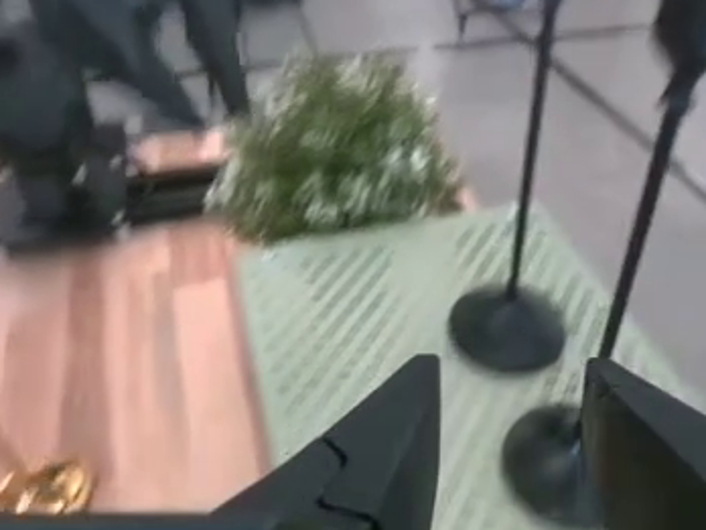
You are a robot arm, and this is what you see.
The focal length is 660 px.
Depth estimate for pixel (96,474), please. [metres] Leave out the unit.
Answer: 0.479
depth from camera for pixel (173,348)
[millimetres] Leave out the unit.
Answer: 566
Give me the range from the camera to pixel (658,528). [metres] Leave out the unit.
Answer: 0.072
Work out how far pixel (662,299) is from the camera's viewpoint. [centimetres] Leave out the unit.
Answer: 176.2
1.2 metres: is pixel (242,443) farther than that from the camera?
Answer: Nope
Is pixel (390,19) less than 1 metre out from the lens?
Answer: Nope
